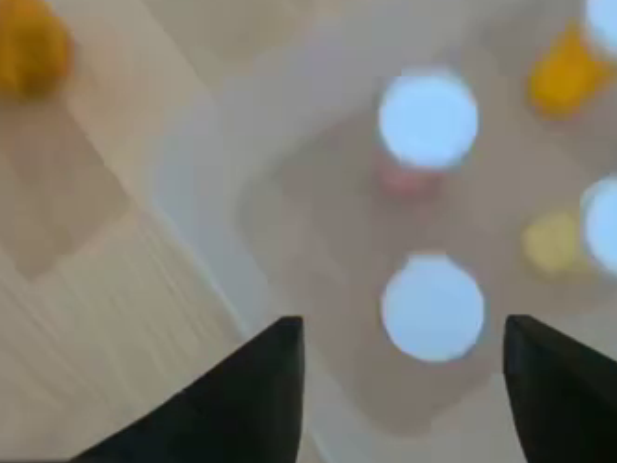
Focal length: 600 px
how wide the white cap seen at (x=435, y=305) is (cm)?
2.6 centimeters
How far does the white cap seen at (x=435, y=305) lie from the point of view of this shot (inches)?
6.0 inches
